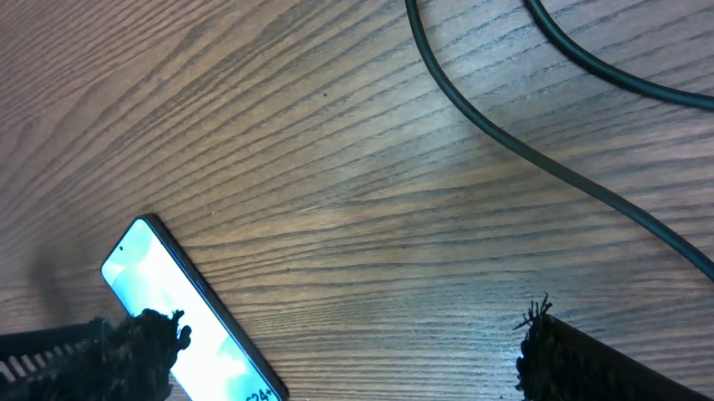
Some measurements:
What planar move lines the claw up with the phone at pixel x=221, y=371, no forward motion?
Left: 8.9 cm; down: 13.4 cm.

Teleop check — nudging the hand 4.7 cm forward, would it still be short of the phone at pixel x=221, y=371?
Yes.

